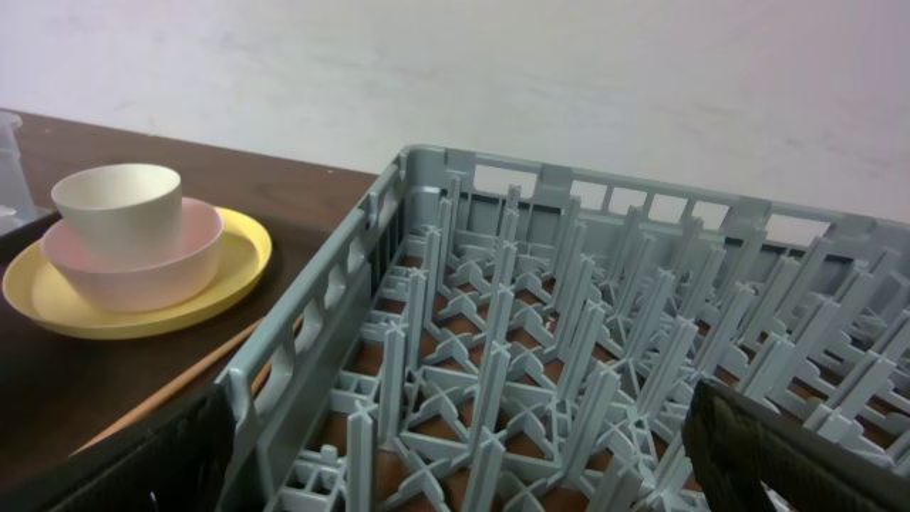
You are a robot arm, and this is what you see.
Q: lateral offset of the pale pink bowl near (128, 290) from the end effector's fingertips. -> Left 22.6 cm.
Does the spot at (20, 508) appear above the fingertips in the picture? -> No.
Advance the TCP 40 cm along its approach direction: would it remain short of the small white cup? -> No.
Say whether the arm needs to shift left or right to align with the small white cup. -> Left.
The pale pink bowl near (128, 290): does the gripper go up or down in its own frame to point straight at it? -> Down.
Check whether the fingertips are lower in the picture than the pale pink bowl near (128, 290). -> Yes.
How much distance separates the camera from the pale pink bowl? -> 31.9 cm.
